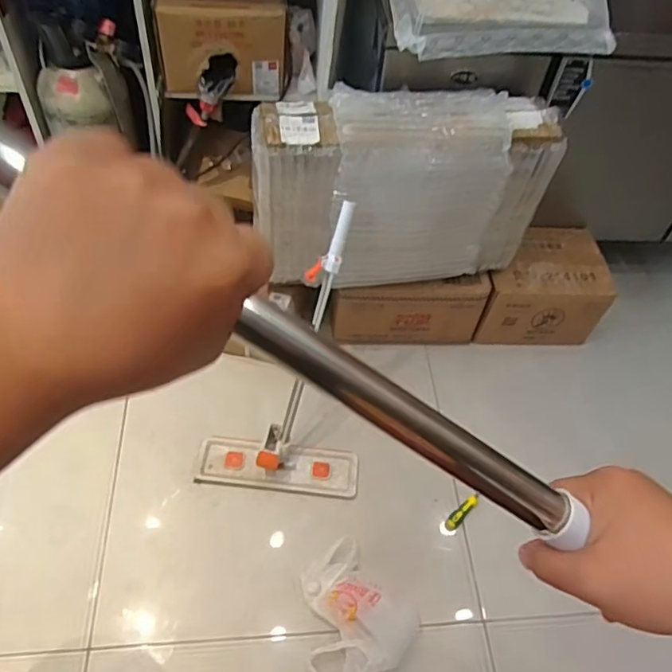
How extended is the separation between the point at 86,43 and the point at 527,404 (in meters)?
1.413

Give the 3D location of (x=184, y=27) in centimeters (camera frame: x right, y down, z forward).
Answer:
(-31.9, -64.8, 123.6)

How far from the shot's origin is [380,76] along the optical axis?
1286 mm

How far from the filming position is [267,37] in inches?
50.63

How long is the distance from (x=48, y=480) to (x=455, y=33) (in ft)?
4.203

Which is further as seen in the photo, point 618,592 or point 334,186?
point 334,186

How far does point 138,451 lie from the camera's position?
1.382 m

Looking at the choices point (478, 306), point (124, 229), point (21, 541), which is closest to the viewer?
point (124, 229)

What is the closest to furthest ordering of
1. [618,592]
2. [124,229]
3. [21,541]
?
[124,229] → [618,592] → [21,541]

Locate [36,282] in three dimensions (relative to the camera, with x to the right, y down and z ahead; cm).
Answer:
(-9.3, -1.7, 18.3)

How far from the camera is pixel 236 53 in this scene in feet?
4.253

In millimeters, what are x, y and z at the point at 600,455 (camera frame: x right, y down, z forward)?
(706, 320, 1570)

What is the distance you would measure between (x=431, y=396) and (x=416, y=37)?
84.7 cm

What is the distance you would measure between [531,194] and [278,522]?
2.998ft

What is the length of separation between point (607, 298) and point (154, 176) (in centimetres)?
159.7

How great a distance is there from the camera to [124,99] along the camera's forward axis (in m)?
1.349

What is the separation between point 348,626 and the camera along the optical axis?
1.160m

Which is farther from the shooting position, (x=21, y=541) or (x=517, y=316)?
(x=517, y=316)

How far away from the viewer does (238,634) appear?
3.880 feet

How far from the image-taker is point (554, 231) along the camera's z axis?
5.394 feet

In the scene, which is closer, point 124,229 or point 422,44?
point 124,229

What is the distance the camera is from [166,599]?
121.2cm

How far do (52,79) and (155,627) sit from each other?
117.3 cm
